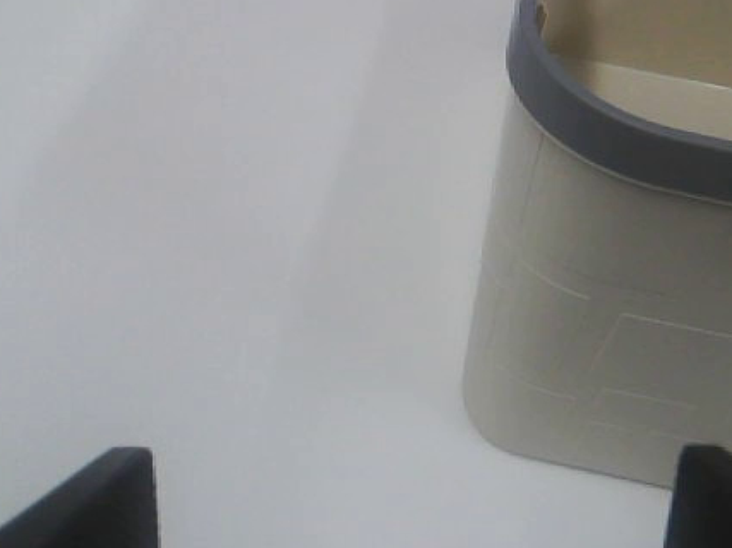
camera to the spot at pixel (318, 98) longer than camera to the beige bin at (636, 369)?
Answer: yes
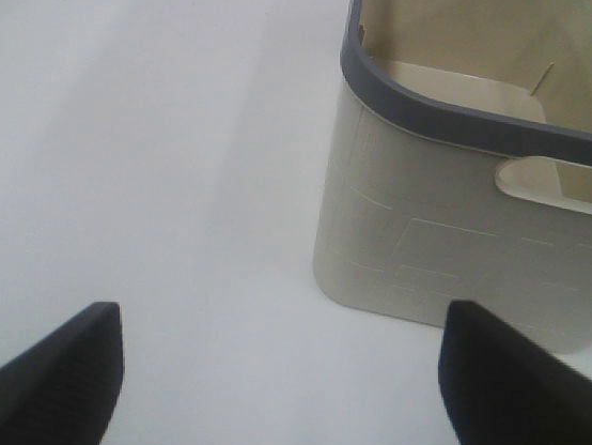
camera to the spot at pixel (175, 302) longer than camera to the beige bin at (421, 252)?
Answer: yes
